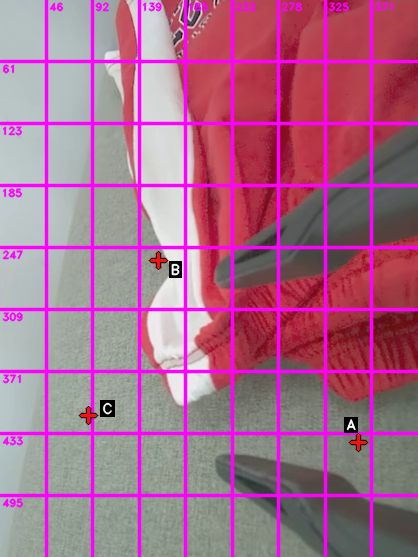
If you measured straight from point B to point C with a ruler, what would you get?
7.6 cm.
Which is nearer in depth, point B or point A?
Point A.
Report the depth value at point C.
18.1 cm.
